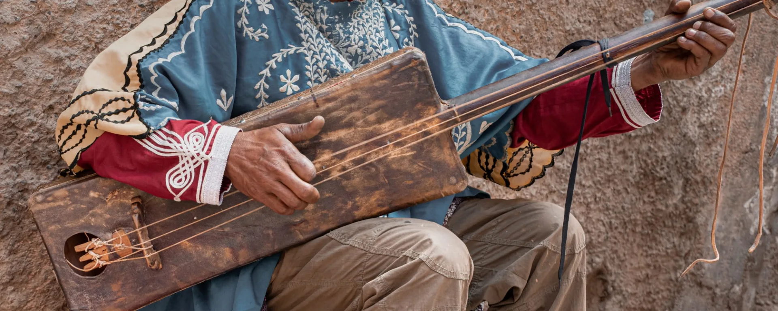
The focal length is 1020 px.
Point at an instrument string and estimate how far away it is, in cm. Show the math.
Pixel: (725, 153)
Opposite edges: (688, 272), (751, 15)
Apparent size = √((751 - 688)² + (272 - 15)²) = 265 px
Physical size ≈ 39.3 cm
Depth = focal length · physical size / apparent size = 1020 · 39.3 / 265 = 151.3 cm
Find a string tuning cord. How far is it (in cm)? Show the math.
Pixel: (575, 159)
Opposite edges: (561, 285), (601, 40)
Apparent size = √((601 - 561)² + (285 - 40)²) = 248 px
Physical size ≈ 36.1 cm
Depth = focal length · physical size / apparent size = 1020 · 36.1 / 248 = 148.5 cm
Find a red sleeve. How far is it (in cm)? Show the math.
Pixel: (167, 160)
Opposite edges: (78, 158), (226, 162)
Apparent size = √((226 - 78)² + (162 - 158)²) = 148 px
Physical size ≈ 18.9 cm
Depth = focal length · physical size / apparent size = 1020 · 18.9 / 148 = 130.3 cm
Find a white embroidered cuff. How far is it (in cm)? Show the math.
Pixel: (217, 165)
Opposite edges: (208, 203), (226, 126)
Apparent size = √((226 - 208)² + (203 - 126)²) = 79 px
Physical size ≈ 10.0 cm
Depth = focal length · physical size / apparent size = 1020 · 10.0 / 79 = 129.1 cm
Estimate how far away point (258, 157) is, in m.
1.293
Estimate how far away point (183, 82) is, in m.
1.362
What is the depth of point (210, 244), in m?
1.362
